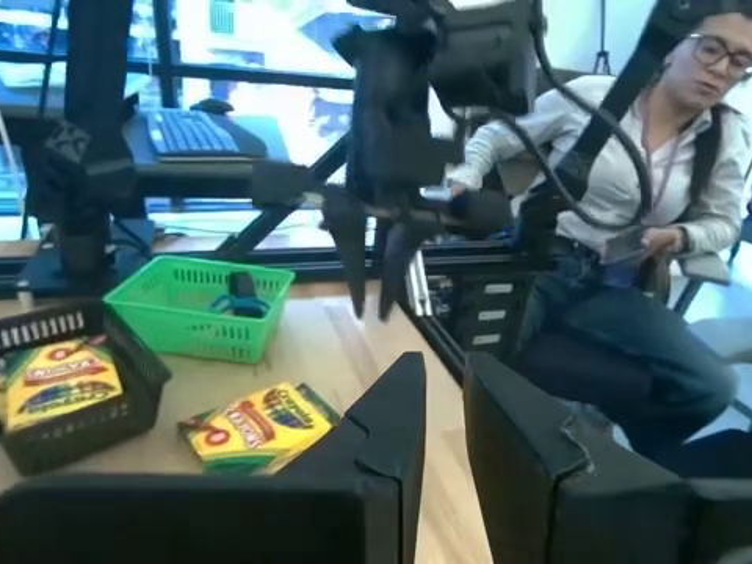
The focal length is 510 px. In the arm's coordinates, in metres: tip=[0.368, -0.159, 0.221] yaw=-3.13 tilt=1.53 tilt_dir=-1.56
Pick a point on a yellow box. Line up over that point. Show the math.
Yellow box: pixel (245, 437)
Spot straight below the gripper: below the picture
Error right in the picture ≈ -0.103 m
Error up in the picture ≈ 0.215 m
Picture right, in the arm's axes = (cos(yaw), sin(yaw)) = (cos(-3.13), sin(-3.13)) = (-1.000, -0.012)
Picture up, in the arm's axes = (-sin(yaw), cos(yaw)) = (0.012, -1.000)
Move = error right × picture right + error up × picture up = -0.103 × (-1.000, -0.012) + 0.215 × (0.012, -1.000) = (0.106, -0.214) m
Target = tip + move = (0.368, -0.159) + (0.106, -0.214) = (0.474, -0.373) m
Distance to move = √(0.106² + (-0.214)²) = 0.239 m
Lined up already (within 0.02 m)? 0.239 ≥ 0.02, so no
